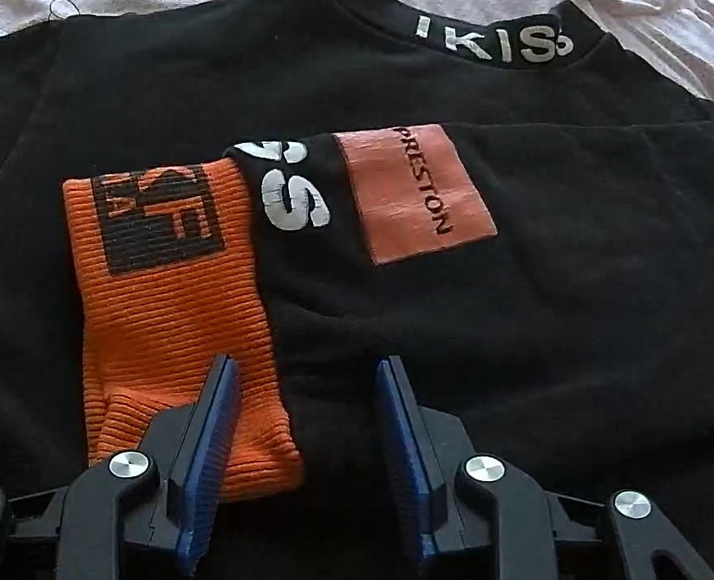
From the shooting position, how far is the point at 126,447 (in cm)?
9.6

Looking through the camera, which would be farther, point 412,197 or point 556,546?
point 412,197

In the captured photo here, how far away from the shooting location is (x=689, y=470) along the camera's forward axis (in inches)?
5.05

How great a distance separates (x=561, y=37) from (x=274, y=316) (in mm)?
213

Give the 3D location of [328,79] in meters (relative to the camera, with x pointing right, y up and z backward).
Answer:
(-0.009, 0.076, -0.171)

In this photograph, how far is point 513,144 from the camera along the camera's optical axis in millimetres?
178

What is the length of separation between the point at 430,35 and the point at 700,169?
151mm

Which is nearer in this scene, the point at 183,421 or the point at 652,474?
the point at 183,421

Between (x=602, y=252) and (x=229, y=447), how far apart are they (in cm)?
13.7

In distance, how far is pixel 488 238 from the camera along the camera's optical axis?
0.500 ft

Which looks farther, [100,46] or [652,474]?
[100,46]

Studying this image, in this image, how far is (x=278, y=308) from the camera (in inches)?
4.89

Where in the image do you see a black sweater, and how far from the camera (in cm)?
[550,304], 14.5 cm

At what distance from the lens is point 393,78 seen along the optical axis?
0.180 meters

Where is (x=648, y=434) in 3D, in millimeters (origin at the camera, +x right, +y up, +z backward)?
(87, -43, -127)

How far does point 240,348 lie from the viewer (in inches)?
4.54

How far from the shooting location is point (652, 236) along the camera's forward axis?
6.85 inches

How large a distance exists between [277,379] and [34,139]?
10.3 centimetres
